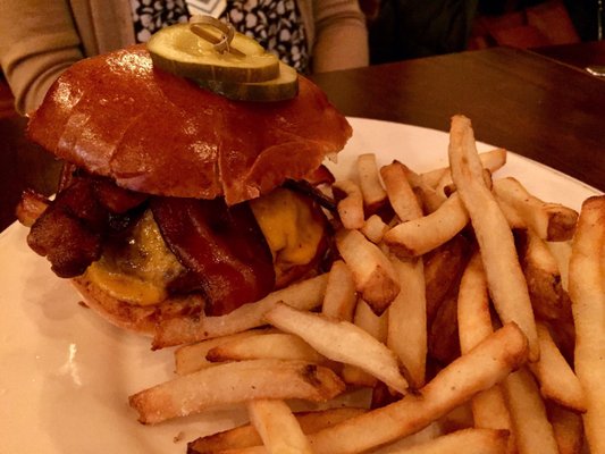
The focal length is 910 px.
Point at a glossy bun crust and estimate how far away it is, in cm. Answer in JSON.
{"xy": [181, 129], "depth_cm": 32.3}
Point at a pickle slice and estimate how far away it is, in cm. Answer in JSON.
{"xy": [207, 56], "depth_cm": 32.9}
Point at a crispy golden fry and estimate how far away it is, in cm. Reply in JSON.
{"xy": [492, 234], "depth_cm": 30.8}
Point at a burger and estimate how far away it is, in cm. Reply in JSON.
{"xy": [177, 191], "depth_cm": 32.0}
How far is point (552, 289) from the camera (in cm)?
29.4
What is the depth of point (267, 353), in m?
0.30
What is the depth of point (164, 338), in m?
0.32
